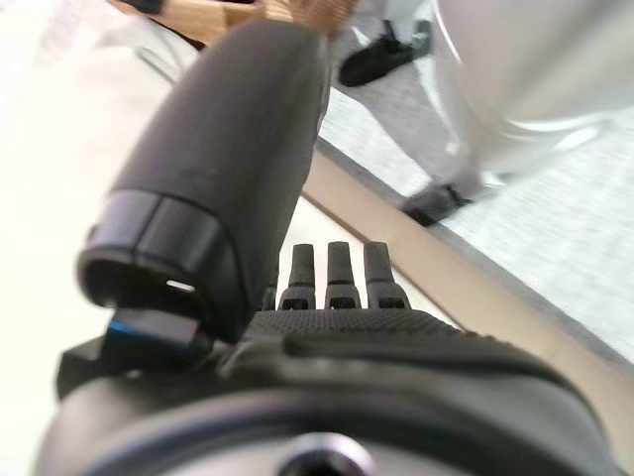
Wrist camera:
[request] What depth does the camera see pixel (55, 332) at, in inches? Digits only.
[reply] 13.2
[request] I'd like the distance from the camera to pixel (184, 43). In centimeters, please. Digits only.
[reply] 51.5
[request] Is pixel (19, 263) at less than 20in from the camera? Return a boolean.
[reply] True
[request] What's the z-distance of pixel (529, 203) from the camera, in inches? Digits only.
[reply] 21.4
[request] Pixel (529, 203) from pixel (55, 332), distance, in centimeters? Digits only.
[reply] 73.8
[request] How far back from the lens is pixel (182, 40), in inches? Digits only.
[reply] 20.3
